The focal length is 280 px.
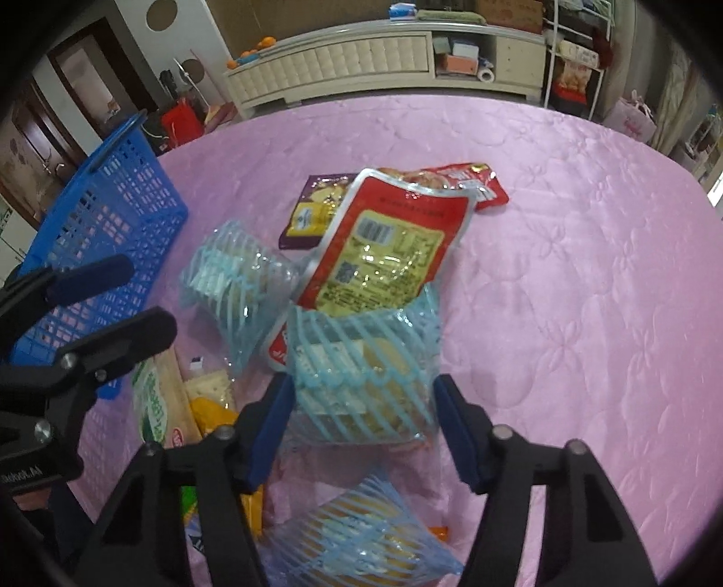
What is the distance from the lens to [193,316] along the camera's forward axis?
179mm

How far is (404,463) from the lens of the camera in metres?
0.12

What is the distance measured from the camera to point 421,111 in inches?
9.45

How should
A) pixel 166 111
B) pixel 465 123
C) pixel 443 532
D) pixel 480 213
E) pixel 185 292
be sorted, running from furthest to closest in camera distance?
pixel 166 111
pixel 465 123
pixel 480 213
pixel 185 292
pixel 443 532

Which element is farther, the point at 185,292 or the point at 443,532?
the point at 185,292

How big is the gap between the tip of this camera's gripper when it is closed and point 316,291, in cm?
5.5

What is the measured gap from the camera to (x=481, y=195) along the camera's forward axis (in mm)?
168

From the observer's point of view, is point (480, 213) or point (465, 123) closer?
point (480, 213)

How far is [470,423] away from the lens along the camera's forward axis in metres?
0.08

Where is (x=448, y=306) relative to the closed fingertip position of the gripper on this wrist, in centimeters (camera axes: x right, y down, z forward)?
(4.6, -3.7, 1.8)

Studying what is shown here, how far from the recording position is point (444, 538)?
94mm

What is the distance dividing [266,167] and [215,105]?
1.90 m

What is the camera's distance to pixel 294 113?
0.29 metres

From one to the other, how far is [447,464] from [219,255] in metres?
0.17

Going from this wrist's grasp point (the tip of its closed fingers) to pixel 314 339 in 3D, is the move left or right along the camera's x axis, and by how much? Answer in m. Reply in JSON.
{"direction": "left", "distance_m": 0.021}

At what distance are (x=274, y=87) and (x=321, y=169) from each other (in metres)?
1.40

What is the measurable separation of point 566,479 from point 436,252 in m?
0.13

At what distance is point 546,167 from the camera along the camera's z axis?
0.589ft

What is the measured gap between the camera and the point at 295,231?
0.18 metres

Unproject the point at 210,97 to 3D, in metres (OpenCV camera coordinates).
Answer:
(-1.050, -1.447, 1.263)

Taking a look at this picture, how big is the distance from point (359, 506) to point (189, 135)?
2004mm

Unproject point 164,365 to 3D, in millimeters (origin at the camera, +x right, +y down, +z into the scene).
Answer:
(-125, 37, 137)

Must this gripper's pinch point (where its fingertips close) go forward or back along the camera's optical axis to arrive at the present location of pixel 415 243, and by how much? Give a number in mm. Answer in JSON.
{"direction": "forward", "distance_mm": 24}

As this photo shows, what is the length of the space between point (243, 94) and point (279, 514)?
172.0 centimetres

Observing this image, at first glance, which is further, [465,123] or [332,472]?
[465,123]

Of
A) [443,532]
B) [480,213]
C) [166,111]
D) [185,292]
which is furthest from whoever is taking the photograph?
[166,111]

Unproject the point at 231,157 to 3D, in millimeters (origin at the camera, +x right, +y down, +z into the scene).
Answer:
(-159, -181, 271)
